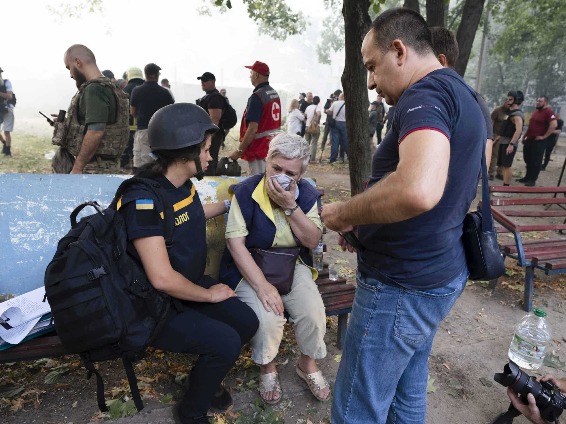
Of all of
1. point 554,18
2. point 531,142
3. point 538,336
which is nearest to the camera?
point 538,336

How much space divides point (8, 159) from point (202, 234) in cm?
1025

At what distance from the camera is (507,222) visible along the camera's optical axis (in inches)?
156

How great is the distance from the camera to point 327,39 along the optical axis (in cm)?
5409

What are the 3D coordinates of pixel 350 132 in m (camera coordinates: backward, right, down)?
(-4.44, 0.74, -0.87)

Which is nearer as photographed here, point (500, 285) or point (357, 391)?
point (357, 391)

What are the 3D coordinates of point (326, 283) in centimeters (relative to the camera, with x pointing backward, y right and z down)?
(-300, 32, 53)

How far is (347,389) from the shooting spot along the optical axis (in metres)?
1.57

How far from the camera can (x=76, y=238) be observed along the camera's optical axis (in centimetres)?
189

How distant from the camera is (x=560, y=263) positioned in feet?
12.1

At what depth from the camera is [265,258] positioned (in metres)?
2.50

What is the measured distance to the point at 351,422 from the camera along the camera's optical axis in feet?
5.14

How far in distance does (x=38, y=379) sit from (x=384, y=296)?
2.31 m

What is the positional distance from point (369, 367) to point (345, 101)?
339 cm

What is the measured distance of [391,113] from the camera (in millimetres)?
7298

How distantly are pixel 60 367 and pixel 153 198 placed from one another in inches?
59.7

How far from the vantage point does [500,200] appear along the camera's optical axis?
167 inches

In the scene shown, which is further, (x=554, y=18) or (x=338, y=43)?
(x=338, y=43)

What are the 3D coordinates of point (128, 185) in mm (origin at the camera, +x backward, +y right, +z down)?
(-1996, -768, -133)

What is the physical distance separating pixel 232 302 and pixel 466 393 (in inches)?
67.3

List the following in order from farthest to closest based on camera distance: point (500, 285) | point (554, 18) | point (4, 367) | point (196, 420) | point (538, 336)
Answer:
point (554, 18) → point (500, 285) → point (538, 336) → point (4, 367) → point (196, 420)

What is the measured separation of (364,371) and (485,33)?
66.4ft

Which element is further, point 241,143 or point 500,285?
point 241,143
